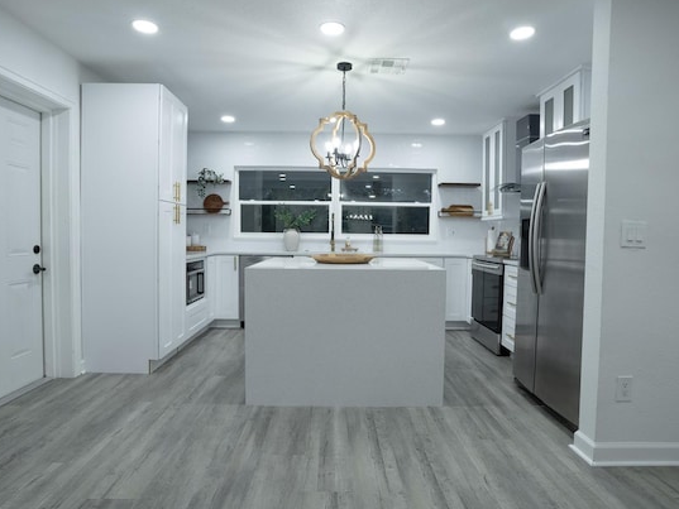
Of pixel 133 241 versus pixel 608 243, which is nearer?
pixel 608 243

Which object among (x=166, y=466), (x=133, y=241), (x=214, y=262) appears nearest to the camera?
(x=166, y=466)

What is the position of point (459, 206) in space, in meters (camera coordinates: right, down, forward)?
(1.59, -0.64, 6.07)

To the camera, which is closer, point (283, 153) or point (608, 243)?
point (608, 243)

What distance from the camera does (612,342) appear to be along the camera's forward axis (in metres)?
2.38

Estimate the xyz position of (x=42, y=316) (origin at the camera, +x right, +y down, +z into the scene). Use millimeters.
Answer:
(-2304, 480, 3610)

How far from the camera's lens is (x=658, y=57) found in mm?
2286

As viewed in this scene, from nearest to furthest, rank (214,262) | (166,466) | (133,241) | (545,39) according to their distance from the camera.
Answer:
(166,466) → (545,39) → (133,241) → (214,262)

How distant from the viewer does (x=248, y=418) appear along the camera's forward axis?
2937 mm

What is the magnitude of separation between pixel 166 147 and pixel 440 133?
3593 millimetres

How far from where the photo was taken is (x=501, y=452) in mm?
2498

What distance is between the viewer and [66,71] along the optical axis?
3529mm

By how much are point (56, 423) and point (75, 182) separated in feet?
6.04

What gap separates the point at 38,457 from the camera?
2.40 meters

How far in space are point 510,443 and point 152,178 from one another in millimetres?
3224

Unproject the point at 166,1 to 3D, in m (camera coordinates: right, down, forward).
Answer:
(-1.02, -1.48, 2.69)

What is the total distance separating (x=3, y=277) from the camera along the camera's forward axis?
3.20 metres

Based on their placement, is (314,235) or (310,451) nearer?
(310,451)

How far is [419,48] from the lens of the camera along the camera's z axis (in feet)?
10.8

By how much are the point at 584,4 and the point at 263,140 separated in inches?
168

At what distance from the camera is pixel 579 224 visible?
2.64 metres

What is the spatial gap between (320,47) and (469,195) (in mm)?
3530

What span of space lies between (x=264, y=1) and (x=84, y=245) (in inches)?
95.2
